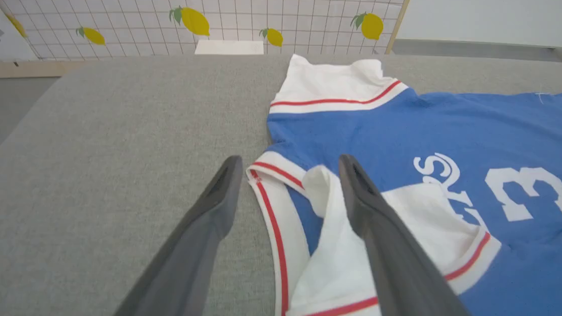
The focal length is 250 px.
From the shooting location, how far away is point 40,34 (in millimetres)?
699

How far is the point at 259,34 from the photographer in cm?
76.0

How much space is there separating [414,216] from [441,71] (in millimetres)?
264

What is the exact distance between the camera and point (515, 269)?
17.2 centimetres

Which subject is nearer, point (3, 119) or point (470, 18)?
point (3, 119)

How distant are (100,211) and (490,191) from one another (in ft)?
1.081

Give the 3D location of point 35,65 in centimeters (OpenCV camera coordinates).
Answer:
(-81.6, -30.7, 77.1)

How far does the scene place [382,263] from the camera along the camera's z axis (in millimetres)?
68

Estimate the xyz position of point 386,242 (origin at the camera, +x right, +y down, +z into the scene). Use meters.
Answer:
(0.029, 0.024, 0.070)

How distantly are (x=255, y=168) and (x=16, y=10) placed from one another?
0.950 meters

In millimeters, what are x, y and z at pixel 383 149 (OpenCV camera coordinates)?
(99, -9, 240)

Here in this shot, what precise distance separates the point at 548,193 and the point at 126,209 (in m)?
0.367

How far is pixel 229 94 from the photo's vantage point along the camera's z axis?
289 mm

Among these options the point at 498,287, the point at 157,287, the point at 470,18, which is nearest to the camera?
the point at 157,287

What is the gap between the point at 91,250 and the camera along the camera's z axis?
0.179m

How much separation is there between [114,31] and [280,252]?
2.826ft

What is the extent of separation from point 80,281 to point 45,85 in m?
0.967

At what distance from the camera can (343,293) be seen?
0.161m

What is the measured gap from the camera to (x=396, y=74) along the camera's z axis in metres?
0.336

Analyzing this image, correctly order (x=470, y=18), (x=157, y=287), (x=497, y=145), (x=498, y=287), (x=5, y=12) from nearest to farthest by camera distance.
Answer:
(x=157, y=287)
(x=498, y=287)
(x=497, y=145)
(x=5, y=12)
(x=470, y=18)

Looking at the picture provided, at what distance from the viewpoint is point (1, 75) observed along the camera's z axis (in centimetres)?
78.7

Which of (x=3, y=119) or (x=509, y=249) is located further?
(x=3, y=119)
